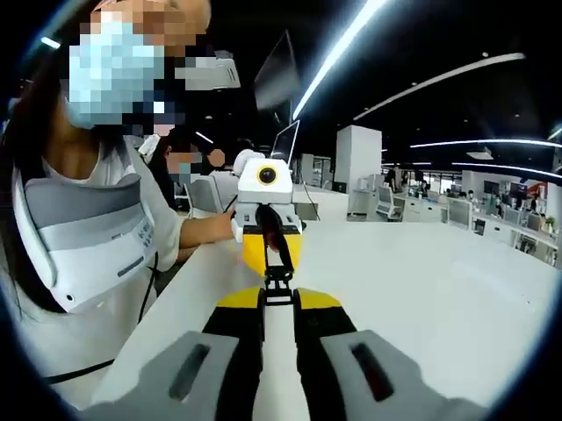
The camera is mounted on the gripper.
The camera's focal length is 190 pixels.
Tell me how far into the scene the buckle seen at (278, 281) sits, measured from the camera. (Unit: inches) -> 5.6 inches
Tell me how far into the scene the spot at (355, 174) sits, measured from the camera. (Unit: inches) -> 190.1 inches
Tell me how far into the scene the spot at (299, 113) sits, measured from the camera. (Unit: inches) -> 175.6 inches
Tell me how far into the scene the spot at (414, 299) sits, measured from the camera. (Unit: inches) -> 7.8 inches
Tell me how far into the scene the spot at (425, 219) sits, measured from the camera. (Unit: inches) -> 88.0 inches
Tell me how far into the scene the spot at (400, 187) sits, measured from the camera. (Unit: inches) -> 172.2 inches
